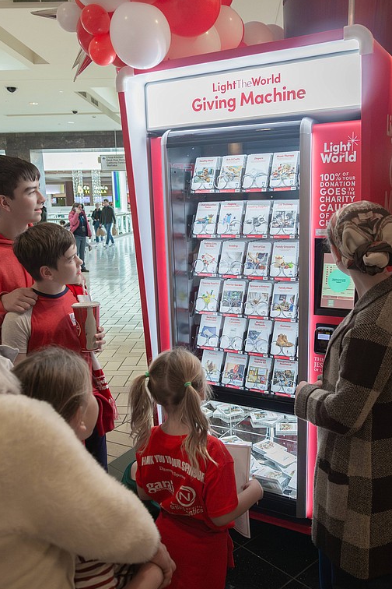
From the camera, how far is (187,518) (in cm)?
168

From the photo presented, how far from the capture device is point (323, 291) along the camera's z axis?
92.0 inches

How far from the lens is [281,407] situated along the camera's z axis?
260 cm

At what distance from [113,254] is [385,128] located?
54.4 feet

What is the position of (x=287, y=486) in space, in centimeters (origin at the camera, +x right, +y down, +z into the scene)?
(50, 104, 271)

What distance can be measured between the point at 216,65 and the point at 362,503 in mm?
2003

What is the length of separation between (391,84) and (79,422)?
77.4 inches

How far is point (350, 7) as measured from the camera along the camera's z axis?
2150 mm

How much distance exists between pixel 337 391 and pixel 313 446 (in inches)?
39.2

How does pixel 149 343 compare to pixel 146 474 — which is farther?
pixel 149 343

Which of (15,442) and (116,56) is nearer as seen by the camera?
(15,442)

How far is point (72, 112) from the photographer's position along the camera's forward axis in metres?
13.6

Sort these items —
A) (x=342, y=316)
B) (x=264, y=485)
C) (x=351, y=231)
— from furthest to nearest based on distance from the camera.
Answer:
(x=264, y=485) > (x=342, y=316) > (x=351, y=231)

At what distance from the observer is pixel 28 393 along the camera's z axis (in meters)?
1.19

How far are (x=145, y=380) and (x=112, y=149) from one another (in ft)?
55.2

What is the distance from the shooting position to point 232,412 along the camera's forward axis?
3.05 meters

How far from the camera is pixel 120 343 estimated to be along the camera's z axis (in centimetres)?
684

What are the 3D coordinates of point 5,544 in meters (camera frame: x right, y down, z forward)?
(-0.32, 0.42, 0.84)

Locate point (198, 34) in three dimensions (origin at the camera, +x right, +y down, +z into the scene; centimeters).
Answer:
(2, -130, 269)

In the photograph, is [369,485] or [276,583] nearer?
[369,485]

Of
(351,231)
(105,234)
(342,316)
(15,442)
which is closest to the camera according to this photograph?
(15,442)

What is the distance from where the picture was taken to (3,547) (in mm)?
844

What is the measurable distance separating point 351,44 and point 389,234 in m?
1.00
